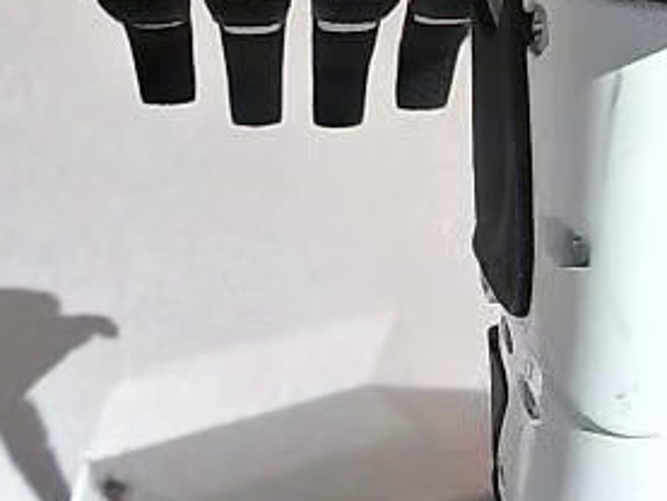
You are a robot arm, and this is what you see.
<question>whats closer to the camera the spot at pixel column 133, row 328 or the spot at pixel column 403, row 179</question>
<answer>spot at pixel column 133, row 328</answer>
<question>whats closer to the camera the spot at pixel column 126, row 83 or the spot at pixel column 461, row 246</question>
<answer>spot at pixel column 126, row 83</answer>
<question>Looking at this photo, what's the depth of the spot at pixel column 119, row 97 in centimeters? Leave out the unit.</question>
<answer>68.3</answer>
<question>camera to the spot at pixel column 458, row 323 distance pls
In centimeters, please. Leave out the unit.</question>
<answer>78.2</answer>
<question>Based on this photo, what's the distance between the spot at pixel column 461, row 246 and the spot at pixel column 261, row 217 in centimeters? Leave out the unit.</question>
<answer>22.2</answer>
<question>What's the depth to the spot at pixel column 261, row 217 in centimeters? Leave out the unit.</question>
<answer>71.7</answer>
